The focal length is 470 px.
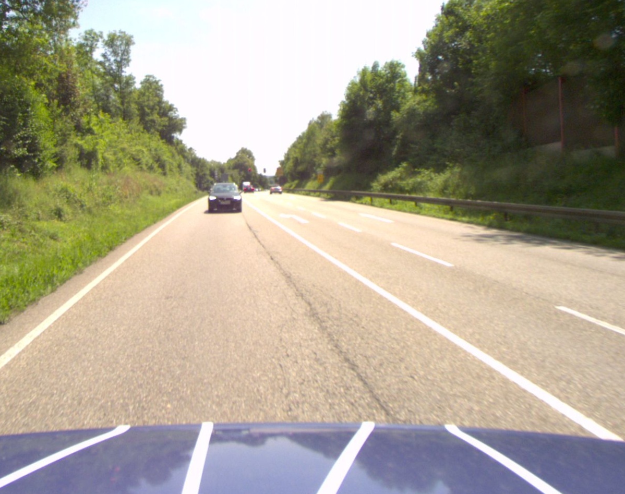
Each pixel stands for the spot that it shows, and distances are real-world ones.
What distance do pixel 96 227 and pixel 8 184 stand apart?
312 cm

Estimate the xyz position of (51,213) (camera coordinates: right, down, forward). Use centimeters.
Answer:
(-804, -96, 1324)

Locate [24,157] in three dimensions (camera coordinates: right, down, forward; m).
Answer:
(-10.57, -3.19, 15.33)

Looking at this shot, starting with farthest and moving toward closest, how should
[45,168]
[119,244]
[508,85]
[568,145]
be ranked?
1. [508,85]
2. [568,145]
3. [45,168]
4. [119,244]

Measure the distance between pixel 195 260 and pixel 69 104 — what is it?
20648 millimetres

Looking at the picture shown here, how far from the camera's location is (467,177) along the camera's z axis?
1027 inches

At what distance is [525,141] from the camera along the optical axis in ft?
84.7

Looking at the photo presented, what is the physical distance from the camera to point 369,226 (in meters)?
16.7

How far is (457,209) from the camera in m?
21.6

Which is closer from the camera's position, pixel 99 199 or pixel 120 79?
pixel 99 199

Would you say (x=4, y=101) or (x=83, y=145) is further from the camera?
(x=83, y=145)

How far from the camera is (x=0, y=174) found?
14.1m

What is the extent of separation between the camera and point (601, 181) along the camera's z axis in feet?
56.6

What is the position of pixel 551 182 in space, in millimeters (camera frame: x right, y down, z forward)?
(8084, -2429, 18985)

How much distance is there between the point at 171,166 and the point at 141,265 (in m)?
49.5

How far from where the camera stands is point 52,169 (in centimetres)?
1779

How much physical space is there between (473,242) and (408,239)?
1.51m

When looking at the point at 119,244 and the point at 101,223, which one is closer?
the point at 119,244

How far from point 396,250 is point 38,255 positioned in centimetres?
803

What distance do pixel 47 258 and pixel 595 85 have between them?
18.1 meters

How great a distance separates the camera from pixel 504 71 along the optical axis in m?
23.7

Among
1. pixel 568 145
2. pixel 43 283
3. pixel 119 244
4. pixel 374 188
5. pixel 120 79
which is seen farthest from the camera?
pixel 120 79

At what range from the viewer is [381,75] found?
42163mm
